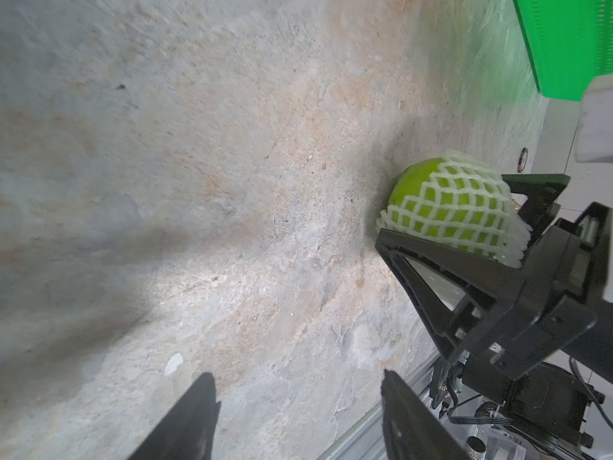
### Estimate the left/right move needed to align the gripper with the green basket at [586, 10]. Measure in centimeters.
26.5 cm right

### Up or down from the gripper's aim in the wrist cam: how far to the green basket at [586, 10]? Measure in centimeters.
13.3 cm up

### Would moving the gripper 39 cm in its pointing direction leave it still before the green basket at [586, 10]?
no

